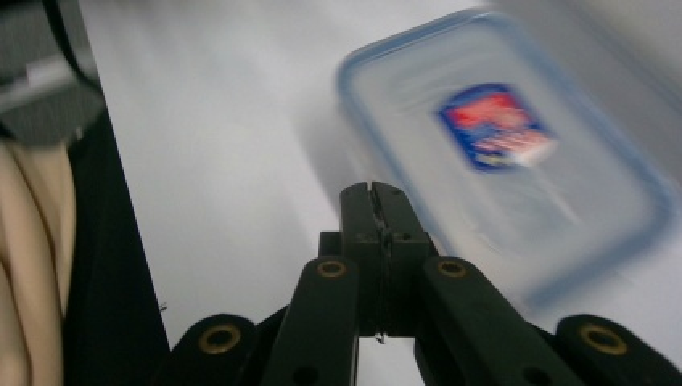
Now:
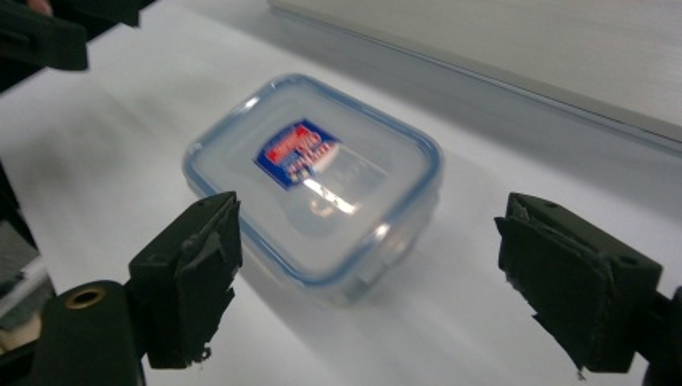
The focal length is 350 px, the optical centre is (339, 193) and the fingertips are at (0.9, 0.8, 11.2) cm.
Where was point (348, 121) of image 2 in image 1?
[565, 112]
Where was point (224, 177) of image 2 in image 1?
[389, 117]
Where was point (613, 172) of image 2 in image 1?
out of view
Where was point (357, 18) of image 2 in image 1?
out of view
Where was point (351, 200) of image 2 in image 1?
[551, 219]
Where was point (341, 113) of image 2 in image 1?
[559, 100]
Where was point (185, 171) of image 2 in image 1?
[337, 87]
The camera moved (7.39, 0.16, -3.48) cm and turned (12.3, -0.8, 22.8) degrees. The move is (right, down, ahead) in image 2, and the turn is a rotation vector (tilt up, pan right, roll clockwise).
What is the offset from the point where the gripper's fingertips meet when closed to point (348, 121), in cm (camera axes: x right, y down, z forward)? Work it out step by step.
Match in image 1: (565, 112)
Lens distortion: small
With the camera's turn undone = (565, 112) rotated by (-12.3, 0.8, -22.8) degrees = (527, 108)
Shift in x = 527 − 348 = 179 px
Pixels from centre = 527 − 339 = 188 px
Depth = (focal length × move right − pixels from centre × move ahead) ÷ shift = (350 × 7.39 − 188 × (-3.48)) ÷ 179 = (2586.5 − (-654.24)) ÷ 179 = 3240.74 ÷ 179 = 18.1 cm
Right of the camera = (x − centre x) × depth ÷ focal length = (348 − 339) × 18.1 ÷ 350 = 0.5 cm
Down from the camera = (y − centre y) × depth ÷ focal length = (121 − 193) × 18.1 ÷ 350 = -3.7 cm
From the fingertips = (right, down, depth) − fingertips = (0.5, -3.7, 18.1) − (0.9, 0.8, 11.2) = (-0.4, -4.5, 6.9) cm
Between the fingers? no
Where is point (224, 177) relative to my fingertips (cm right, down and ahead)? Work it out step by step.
Match in image 1: (389, 117)
Lens distortion: small
With the camera's turn undone = (389, 117) rotated by (-12.3, 0.8, -22.8) degrees = (374, 177)
Shift in x = 374 − 224 = 150 px
Pixels from centre = 374 − 339 = 35 px
Depth = (focal length × move right − pixels from centre × move ahead) ÷ shift = (350 × 7.39 − 35 × (-3.48)) ÷ 150 = (2586.5 − (-121.8)) ÷ 150 = 2708.3 ÷ 150 = 18.1 cm
Right of the camera = (x − centre x) × depth ÷ focal length = (224 − 339) × 18.1 ÷ 350 = -5.9 cm
Down from the camera = (y − centre y) × depth ÷ focal length = (177 − 193) × 18.1 ÷ 350 = -0.8 cm
From the fingertips = (right, down, depth) − fingertips = (-5.9, -0.8, 18.1) − (0.9, 0.8, 11.2) = (-6.8, -1.6, 6.9) cm
Between the fingers? no
